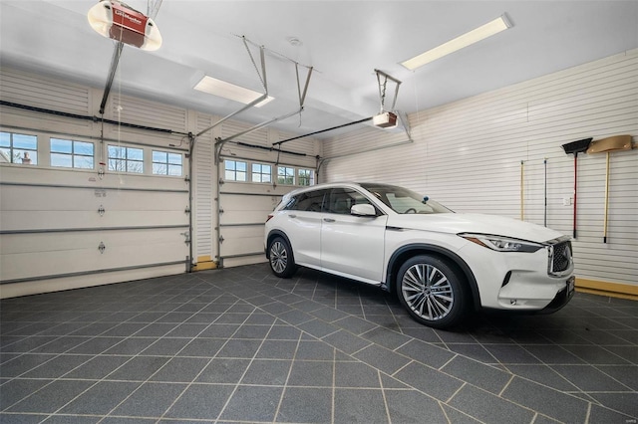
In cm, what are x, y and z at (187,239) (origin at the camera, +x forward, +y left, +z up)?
(547, 290, -61)

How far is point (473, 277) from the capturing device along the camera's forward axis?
7.65 ft

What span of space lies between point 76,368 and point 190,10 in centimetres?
376

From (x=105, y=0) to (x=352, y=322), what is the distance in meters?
3.72

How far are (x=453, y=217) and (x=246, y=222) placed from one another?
194 inches

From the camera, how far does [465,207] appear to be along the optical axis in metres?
5.20

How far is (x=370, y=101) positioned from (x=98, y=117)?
5278 mm

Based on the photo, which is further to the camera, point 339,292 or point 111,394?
point 339,292

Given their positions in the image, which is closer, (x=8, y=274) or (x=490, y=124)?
(x=8, y=274)

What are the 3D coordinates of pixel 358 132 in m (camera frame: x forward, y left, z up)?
(7.23, -1.15, 2.32)

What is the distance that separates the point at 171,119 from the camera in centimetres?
538

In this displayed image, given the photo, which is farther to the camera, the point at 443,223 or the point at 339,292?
the point at 339,292

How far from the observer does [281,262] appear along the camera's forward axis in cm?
464

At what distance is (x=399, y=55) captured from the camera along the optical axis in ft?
12.2

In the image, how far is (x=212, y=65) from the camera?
3365 mm

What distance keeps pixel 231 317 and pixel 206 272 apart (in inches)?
112

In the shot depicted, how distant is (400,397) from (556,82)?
18.1 feet

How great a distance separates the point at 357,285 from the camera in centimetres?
425

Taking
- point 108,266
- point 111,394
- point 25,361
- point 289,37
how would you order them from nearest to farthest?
point 111,394 < point 25,361 < point 289,37 < point 108,266

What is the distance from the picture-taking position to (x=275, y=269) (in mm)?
4805

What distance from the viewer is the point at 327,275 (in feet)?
16.1

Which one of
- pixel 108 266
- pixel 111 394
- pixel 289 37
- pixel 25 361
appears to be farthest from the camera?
pixel 108 266

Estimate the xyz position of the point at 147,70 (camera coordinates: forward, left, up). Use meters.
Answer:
(4.06, 2.82, 2.33)
